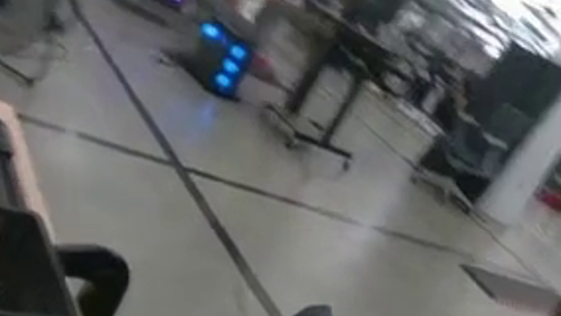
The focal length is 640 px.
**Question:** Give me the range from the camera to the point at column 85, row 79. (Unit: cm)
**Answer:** approx. 377.8 centimeters

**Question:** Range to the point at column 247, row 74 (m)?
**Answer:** approx. 4.890 meters

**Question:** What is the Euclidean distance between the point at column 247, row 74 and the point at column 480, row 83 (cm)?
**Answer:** approx. 175.3 centimeters

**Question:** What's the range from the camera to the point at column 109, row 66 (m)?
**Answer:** approx. 4.187 meters

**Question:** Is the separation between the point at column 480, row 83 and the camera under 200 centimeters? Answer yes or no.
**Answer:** no

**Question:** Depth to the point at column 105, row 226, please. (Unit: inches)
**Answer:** approx. 97.9 inches

